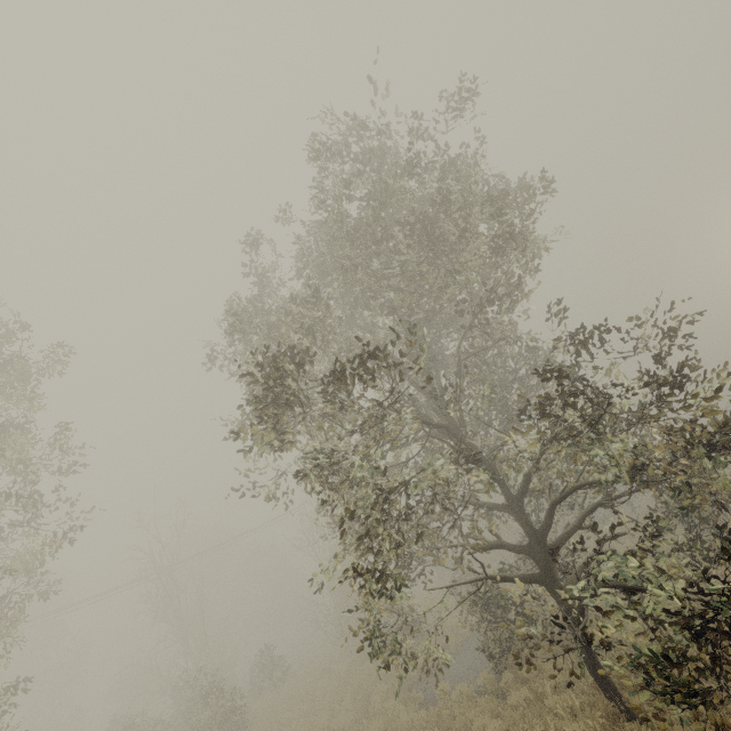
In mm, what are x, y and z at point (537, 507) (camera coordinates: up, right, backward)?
(-4991, 6033, -12828)

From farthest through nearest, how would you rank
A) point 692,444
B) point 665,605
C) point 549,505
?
point 665,605 > point 549,505 > point 692,444

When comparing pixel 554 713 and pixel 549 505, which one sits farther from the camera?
pixel 554 713

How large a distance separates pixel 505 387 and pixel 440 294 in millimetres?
4864

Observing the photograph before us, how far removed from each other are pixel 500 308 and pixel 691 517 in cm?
650

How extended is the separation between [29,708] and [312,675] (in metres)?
34.0

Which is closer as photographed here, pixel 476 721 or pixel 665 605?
pixel 476 721

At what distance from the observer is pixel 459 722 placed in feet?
33.2

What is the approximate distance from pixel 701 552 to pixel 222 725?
2302 cm

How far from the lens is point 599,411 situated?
6.65m

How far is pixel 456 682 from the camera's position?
13930 mm

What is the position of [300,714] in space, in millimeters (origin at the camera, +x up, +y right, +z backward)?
(-16662, -3082, -17453)

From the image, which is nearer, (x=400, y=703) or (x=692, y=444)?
(x=692, y=444)

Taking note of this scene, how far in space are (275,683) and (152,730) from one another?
25.1 ft

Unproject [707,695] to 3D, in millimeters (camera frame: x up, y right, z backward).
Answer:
(-4356, 4522, -4832)

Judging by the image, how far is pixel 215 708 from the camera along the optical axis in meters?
19.0

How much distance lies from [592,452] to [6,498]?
13.7m

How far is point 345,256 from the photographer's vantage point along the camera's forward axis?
10328 millimetres

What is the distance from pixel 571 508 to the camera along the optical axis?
10.9m

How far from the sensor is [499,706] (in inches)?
399

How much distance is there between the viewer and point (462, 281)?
8312 millimetres

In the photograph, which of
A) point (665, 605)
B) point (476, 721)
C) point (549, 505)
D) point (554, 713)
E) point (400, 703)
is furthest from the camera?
point (400, 703)
